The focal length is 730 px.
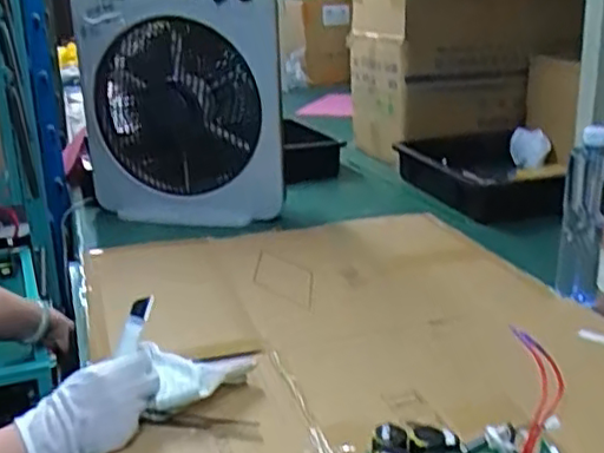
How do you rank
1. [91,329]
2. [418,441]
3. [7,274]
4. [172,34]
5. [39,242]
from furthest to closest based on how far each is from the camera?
[39,242]
[7,274]
[172,34]
[91,329]
[418,441]

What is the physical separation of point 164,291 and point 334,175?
2.294 ft

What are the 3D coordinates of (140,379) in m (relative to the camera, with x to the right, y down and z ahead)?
(-0.151, 0.143, 0.683)

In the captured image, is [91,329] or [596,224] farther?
[91,329]

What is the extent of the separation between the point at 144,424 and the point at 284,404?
0.474 ft

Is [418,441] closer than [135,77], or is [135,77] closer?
[418,441]

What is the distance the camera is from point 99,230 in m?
1.407

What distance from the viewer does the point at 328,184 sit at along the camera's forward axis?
5.337 feet

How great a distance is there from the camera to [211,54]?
129.7 cm

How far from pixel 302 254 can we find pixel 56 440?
577mm

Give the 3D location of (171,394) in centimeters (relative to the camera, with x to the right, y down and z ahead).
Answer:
(-12.5, 16.2, 70.3)

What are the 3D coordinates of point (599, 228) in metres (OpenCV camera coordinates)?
(0.381, 0.002, 0.942)

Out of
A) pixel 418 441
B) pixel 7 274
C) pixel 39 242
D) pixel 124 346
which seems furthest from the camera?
pixel 39 242

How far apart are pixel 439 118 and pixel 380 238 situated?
61.4 centimetres

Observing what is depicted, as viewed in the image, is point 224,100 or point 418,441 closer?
point 418,441

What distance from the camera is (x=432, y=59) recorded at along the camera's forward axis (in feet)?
5.370

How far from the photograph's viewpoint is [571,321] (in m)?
0.920

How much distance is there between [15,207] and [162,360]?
0.942 meters

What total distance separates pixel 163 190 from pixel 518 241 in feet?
2.151

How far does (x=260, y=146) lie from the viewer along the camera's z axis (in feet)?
4.189

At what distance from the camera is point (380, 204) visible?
1.554m

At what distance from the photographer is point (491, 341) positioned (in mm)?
852

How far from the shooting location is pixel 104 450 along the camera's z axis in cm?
66.5
